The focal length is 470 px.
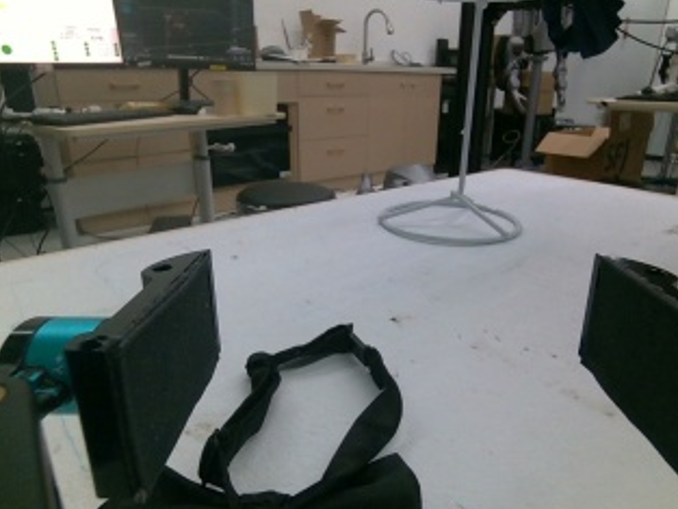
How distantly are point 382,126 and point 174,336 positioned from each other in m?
3.33

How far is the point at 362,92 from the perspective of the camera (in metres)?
3.10

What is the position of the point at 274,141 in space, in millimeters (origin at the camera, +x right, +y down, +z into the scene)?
(-398, -694, 2915)

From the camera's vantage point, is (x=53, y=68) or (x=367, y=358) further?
(x=53, y=68)

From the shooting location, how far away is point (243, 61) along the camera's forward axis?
75.33 inches

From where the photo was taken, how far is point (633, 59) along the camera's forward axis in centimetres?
348.0

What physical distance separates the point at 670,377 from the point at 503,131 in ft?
12.27

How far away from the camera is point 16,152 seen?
2218mm

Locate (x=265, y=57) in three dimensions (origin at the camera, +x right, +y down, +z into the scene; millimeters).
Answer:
(-456, -1227, 2939)

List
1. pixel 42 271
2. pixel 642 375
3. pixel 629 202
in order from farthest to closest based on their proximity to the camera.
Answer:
pixel 629 202
pixel 42 271
pixel 642 375

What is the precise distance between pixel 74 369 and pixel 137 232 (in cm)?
254.2

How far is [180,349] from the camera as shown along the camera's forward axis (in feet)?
0.28

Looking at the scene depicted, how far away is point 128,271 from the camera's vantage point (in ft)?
1.15

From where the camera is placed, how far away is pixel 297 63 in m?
2.78

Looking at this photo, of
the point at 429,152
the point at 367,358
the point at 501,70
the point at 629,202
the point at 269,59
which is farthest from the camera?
the point at 429,152

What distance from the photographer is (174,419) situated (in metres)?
0.08

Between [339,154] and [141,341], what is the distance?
10.344ft

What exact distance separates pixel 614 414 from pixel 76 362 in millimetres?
213

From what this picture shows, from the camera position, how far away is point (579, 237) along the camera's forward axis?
42.9cm

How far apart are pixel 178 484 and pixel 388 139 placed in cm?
333.4

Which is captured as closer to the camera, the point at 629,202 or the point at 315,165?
the point at 629,202

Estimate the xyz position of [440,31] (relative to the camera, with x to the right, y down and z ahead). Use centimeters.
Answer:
(79.4, -173.6, 362.7)

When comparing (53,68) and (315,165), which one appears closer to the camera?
(53,68)
